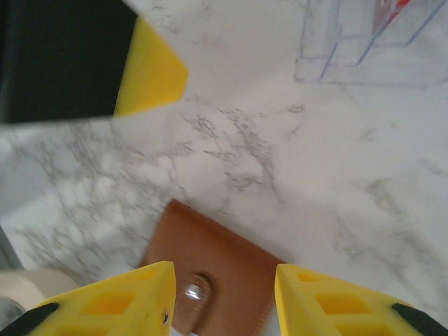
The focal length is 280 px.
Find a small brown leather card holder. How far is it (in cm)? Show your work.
Position in the image: (225, 273)
Edges: (147, 249), (266, 315)
Size in the image = √((266 - 147)² + (315 - 249)²) = 136 px
Physical size ≈ 9.9 cm
Depth = focal length × physical size / size in the image = 280 × 9.9 / 136 = 20.4 cm
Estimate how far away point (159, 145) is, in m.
0.254
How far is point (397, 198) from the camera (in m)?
0.191
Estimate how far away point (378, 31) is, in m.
0.226
